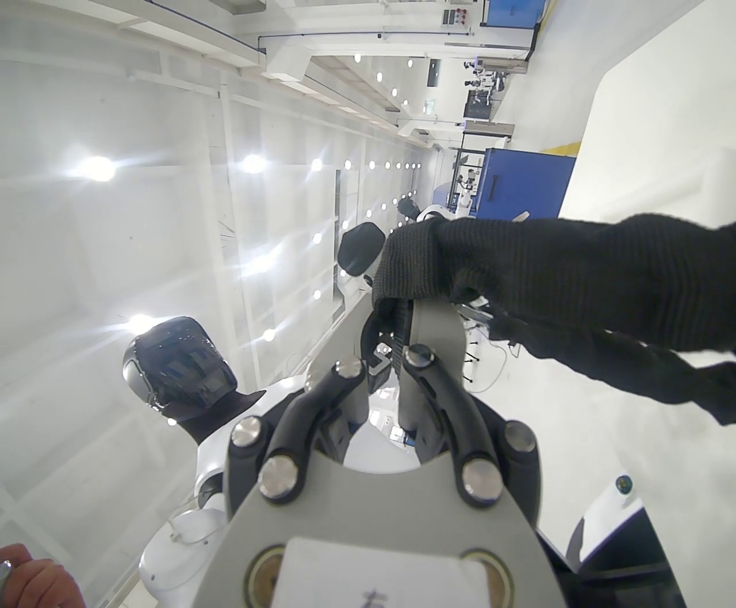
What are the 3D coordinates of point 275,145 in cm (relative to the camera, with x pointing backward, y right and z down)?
(-572.1, -213.8, -294.4)

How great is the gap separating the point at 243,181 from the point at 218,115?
114.0 cm

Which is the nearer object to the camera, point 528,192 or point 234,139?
point 528,192

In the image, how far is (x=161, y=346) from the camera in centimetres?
51.3

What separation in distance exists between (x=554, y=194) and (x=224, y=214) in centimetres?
523.0

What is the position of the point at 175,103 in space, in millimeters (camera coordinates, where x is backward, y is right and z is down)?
(-3873, -3050, -2727)

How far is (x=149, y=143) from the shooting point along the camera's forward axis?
3.70 metres

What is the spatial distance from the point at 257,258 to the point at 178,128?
2643 millimetres

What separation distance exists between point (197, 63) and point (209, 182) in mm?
1782

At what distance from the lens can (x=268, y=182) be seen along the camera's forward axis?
572.0 cm

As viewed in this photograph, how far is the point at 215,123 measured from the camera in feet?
14.80

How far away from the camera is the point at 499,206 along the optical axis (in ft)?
4.94

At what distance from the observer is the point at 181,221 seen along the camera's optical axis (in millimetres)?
4330

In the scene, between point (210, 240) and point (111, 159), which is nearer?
point (111, 159)

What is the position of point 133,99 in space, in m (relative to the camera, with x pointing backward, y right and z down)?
(-3.392, -3.332, -2.514)

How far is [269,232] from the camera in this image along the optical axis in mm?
6007

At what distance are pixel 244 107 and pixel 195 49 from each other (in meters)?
1.14

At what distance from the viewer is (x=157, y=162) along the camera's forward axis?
385.5cm

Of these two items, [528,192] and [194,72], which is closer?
[528,192]

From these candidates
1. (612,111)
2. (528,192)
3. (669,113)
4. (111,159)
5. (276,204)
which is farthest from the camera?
(276,204)

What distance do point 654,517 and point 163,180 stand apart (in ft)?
17.94

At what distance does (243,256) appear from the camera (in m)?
5.50

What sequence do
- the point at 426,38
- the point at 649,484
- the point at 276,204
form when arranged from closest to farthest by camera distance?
1. the point at 649,484
2. the point at 426,38
3. the point at 276,204
